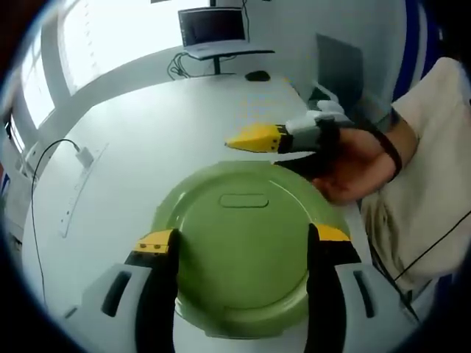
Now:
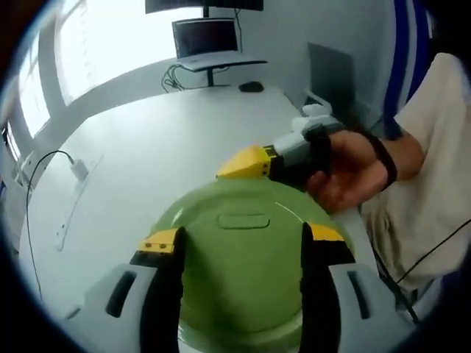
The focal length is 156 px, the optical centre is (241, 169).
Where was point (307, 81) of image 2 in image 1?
[315, 74]
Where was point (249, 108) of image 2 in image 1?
[255, 97]
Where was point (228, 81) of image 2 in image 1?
[235, 70]
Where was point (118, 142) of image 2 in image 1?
[124, 129]
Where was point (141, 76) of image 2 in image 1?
[147, 64]
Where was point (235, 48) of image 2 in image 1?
[243, 37]
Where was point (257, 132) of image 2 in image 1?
[262, 121]
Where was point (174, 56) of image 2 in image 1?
[180, 44]
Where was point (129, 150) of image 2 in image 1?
[134, 137]
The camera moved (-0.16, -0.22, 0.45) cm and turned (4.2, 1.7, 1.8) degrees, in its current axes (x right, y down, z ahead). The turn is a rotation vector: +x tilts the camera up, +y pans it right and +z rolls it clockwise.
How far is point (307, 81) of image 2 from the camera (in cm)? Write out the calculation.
In image 1: (315, 74)
Lens distortion: too large to triangulate
Depth ≈ 92.0 cm
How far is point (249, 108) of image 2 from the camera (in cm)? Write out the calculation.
In image 1: (255, 97)
Lens distortion: too large to triangulate
Depth ≈ 43.7 cm
